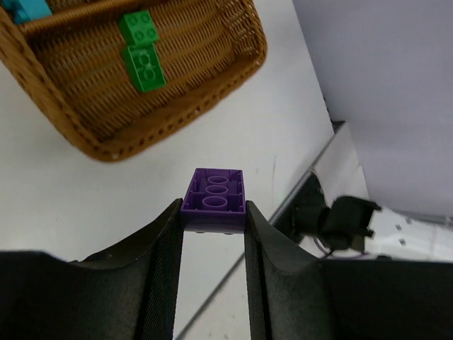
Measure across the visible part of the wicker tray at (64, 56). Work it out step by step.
Real span ≈ 24.0 cm
Edge pixels: (18, 80), (243, 80)
Span in pixels = 243 − 18 = 225 px
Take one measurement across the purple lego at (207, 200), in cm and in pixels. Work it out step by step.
Real span ≈ 3.1 cm
Edge pixels: (184, 199), (244, 202)
Span in pixels = √((244 − 184)² + (202 − 199)²) = 60 px
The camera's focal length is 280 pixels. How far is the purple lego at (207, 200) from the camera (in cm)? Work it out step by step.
Depth = focal length × real span / span in pixels = 280 × 3.1 / 60 = 14.5 cm
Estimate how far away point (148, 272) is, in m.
0.077
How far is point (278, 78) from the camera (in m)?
0.505
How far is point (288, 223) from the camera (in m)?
0.520
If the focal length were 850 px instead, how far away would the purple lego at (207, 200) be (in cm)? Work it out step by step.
Depth = focal length × real span / span in pixels = 850 × 3.1 / 60 = 43.9 cm
